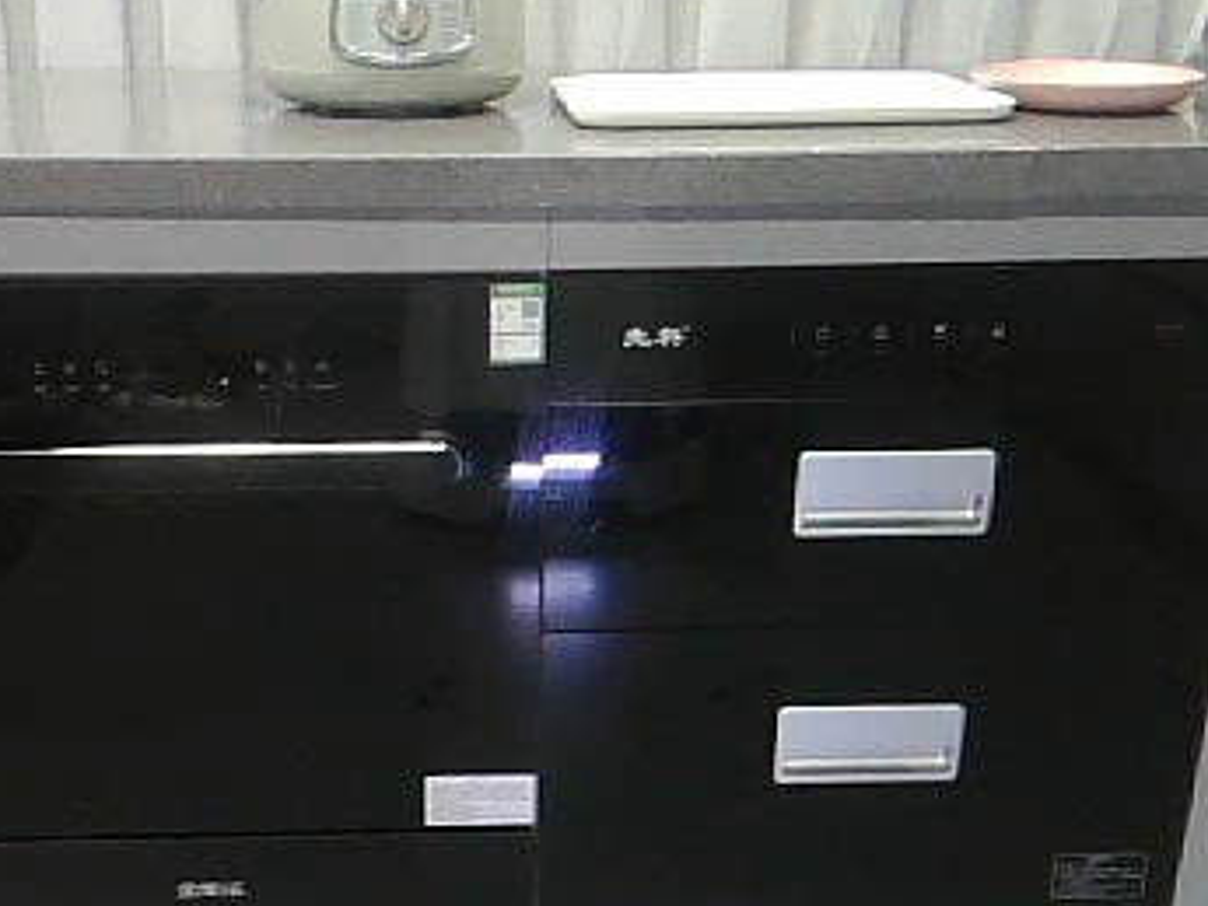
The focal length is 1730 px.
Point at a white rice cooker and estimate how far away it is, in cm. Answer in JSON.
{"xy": [369, 22], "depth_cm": 144.7}
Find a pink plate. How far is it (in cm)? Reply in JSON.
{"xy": [1038, 82], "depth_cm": 151.5}
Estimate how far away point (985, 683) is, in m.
1.514
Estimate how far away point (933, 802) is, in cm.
156.2
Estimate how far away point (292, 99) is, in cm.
152.2
